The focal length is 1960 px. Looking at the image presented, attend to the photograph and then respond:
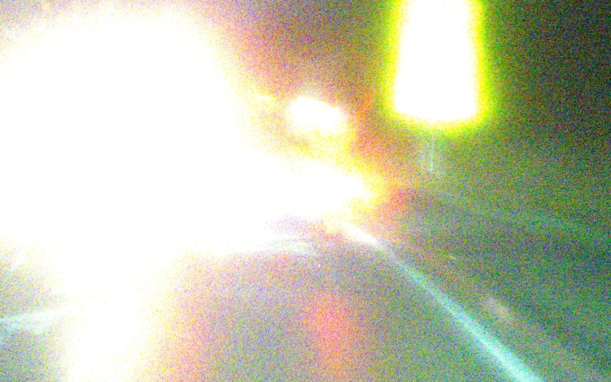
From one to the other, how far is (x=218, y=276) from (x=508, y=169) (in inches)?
1483

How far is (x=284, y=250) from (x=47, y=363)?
7015 millimetres

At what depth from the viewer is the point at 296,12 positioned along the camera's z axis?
5633cm

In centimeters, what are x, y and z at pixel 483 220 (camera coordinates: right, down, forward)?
(511, 84, 5636)

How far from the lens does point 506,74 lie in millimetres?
56237

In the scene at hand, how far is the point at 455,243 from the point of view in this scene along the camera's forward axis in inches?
2221

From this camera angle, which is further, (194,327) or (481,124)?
(481,124)

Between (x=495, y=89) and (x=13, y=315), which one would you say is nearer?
(x=13, y=315)

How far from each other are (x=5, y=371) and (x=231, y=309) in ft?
23.3

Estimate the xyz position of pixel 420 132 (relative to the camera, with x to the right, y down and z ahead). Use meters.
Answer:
(3.29, -1.68, 56.38)

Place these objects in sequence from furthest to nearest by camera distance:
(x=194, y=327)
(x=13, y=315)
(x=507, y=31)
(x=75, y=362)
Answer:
1. (x=507, y=31)
2. (x=194, y=327)
3. (x=13, y=315)
4. (x=75, y=362)

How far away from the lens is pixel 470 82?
5636 cm

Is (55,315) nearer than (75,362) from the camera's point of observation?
No

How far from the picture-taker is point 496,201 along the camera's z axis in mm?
56544

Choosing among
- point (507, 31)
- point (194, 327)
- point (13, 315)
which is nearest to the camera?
point (13, 315)

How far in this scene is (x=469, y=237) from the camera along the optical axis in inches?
2220

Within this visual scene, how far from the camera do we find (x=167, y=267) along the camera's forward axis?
19.2 metres

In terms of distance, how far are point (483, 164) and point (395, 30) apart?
456cm

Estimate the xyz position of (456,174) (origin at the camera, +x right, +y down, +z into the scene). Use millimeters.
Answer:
(4336, -469, 56431)

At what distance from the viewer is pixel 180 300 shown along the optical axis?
19.2 metres

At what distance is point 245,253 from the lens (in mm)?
19217

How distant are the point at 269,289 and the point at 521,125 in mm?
37717

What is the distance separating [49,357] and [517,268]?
4376 cm
